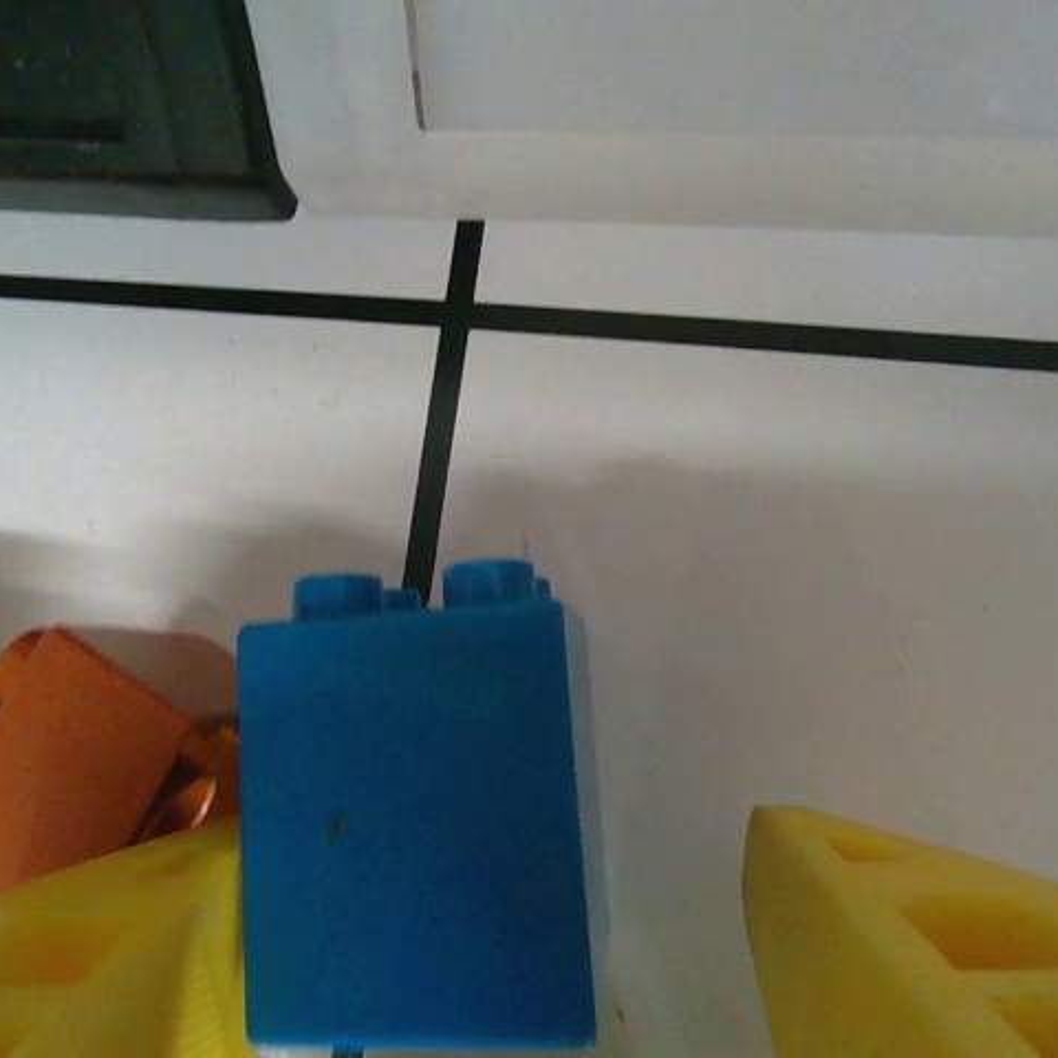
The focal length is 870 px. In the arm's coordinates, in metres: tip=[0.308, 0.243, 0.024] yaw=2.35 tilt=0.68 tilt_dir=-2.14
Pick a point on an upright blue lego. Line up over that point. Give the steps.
Upright blue lego: pixel (413, 816)
Spot straight below the gripper: (507, 859)
Gap right in the image ≈ -0.005 m
Gap up in the image ≈ 0.006 m
Image right, in the arm's axes = (cos(yaw), sin(yaw)) = (cos(2.35), sin(2.35)) = (-0.703, 0.711)
Image up, in the arm's axes = (-sin(yaw), cos(yaw)) = (-0.711, -0.703)
Move = gap right * image right + gap up * image up = -0.005 * (-0.703, 0.711) + 0.006 * (-0.711, -0.703) = (-0.001, -0.008) m
New position = tip + move = (0.308, 0.243) + (-0.001, -0.008) = (0.307, 0.235) m
Length of the move = sqrt((-0.001)^2 + (-0.008)^2) = 0.008 m
Lined up before moving (within 0.02 m)? 0.008 < 0.02, so yes
